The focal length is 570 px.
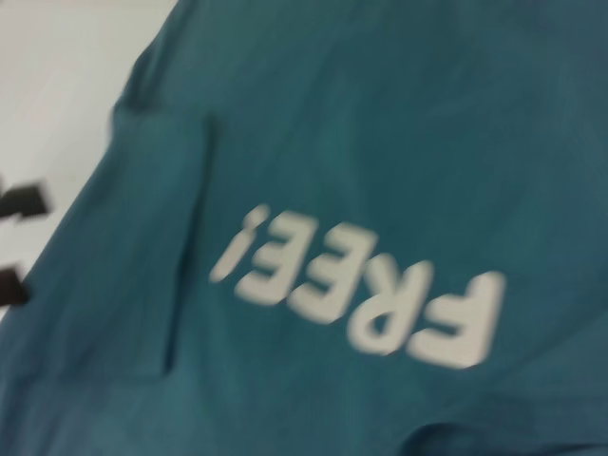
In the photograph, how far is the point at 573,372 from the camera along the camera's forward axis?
0.255 metres

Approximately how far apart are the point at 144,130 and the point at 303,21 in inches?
5.96

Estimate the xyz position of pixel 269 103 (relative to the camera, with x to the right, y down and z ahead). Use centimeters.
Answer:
(-2.9, -9.1, 41.1)

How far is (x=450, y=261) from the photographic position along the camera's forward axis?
0.301 m

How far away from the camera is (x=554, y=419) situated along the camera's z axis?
9.87 inches

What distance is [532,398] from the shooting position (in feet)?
0.845

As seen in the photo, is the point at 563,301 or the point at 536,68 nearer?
the point at 563,301

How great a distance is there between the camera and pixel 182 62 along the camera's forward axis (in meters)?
0.477

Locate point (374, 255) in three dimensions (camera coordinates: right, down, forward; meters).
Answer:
(0.037, 0.014, 0.323)

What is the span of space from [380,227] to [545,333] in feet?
0.342

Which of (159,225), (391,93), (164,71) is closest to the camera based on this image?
(391,93)

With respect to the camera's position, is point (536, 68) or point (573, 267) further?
point (536, 68)

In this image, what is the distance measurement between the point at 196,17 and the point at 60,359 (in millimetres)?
295

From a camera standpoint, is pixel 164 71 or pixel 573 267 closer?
pixel 573 267

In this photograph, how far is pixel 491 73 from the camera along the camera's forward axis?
335 millimetres

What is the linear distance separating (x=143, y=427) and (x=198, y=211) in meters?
0.143

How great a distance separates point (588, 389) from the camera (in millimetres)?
250

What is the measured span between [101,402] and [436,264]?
228 millimetres

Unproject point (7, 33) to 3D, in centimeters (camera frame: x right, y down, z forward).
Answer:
(-33.8, -22.0, 64.8)

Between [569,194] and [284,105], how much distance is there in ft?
0.654

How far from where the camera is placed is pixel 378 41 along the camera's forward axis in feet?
1.267

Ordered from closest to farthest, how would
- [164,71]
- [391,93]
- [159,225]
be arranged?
[391,93], [159,225], [164,71]

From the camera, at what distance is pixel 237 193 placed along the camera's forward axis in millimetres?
390
